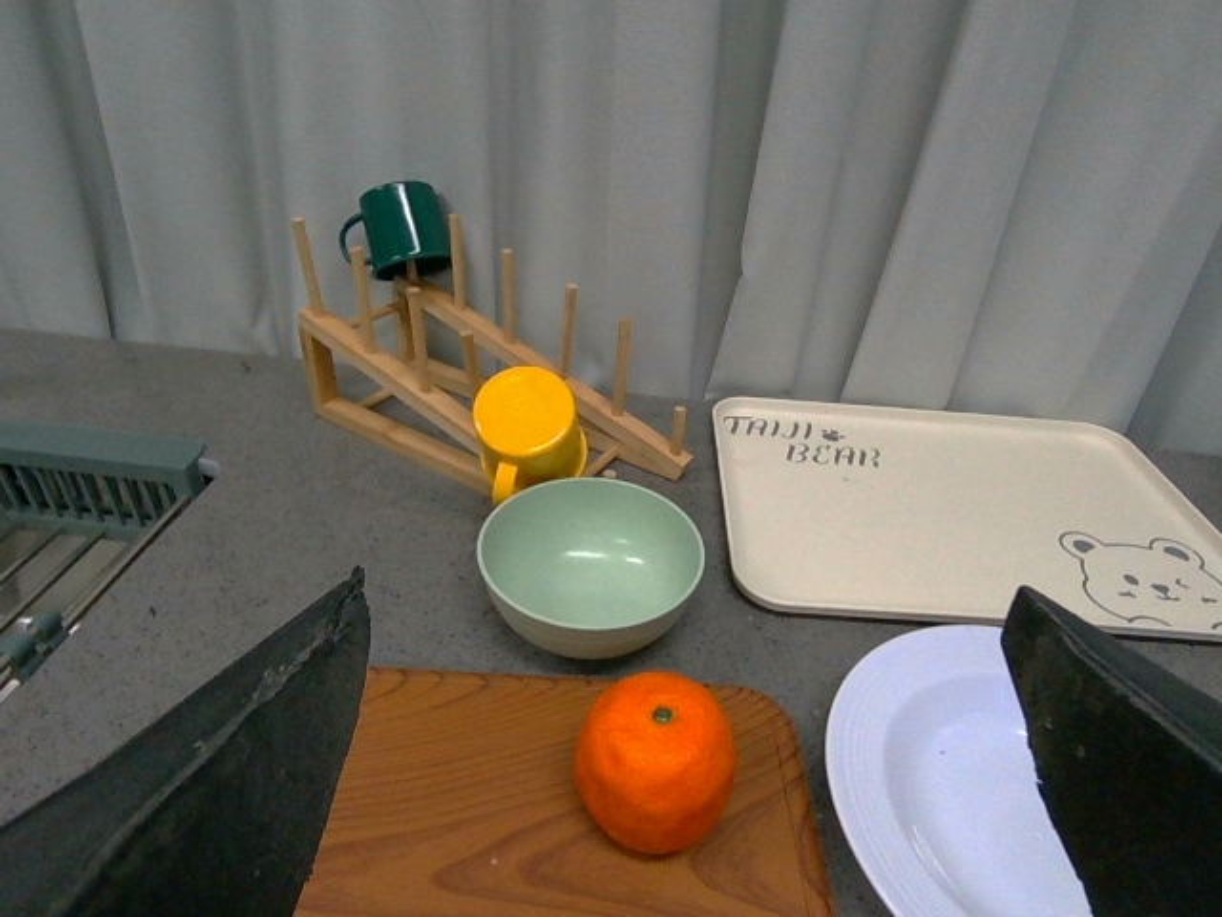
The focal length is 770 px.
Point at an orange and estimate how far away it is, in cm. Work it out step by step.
Position in the image: (653, 759)
Edges: (629, 851), (681, 677)
Apparent size = √((681 − 629)² + (851 − 677)²) = 182 px
Physical size ≈ 7.9 cm
Distance from the camera = focal length × physical size ÷ apparent size = 770 × 7.9 ÷ 182 = 33.4 cm
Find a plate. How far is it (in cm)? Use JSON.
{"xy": [936, 784], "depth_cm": 39.6}
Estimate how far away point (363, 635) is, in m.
0.097
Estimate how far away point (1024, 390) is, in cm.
71.8
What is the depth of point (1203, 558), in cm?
58.8
